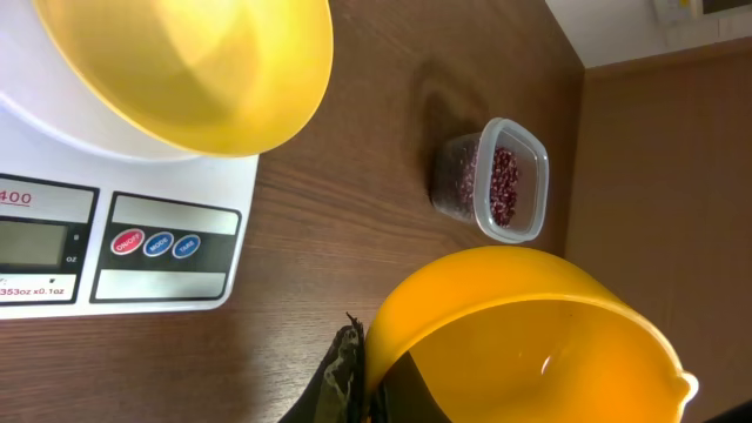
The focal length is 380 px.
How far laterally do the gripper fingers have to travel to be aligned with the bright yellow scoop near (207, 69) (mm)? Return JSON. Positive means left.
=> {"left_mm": 85}
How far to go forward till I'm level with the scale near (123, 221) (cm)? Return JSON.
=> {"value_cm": 9.4}
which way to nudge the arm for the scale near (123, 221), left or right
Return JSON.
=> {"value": "left"}
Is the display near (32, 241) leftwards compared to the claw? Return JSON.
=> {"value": true}
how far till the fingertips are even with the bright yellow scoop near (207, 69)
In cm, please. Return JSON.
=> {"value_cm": 13.3}
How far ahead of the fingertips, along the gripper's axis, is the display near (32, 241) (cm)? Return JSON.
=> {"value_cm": 7.0}
